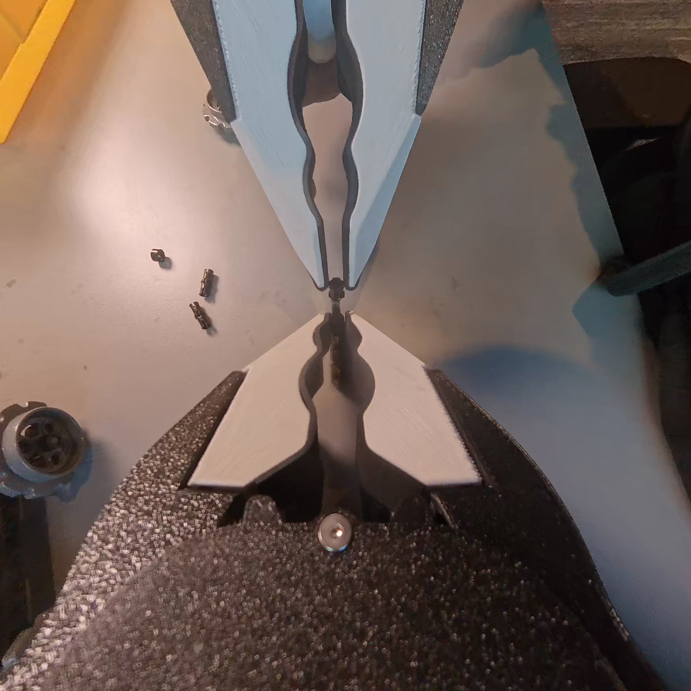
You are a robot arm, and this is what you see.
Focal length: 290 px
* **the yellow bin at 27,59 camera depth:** 20 centimeters
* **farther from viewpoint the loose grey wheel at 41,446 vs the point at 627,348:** the point at 627,348
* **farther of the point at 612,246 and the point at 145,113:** the point at 145,113
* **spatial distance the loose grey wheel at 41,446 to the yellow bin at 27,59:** 27 centimeters
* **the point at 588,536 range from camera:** 13 centimeters
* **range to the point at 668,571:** 13 centimeters
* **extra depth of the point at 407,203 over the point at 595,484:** 5 centimeters
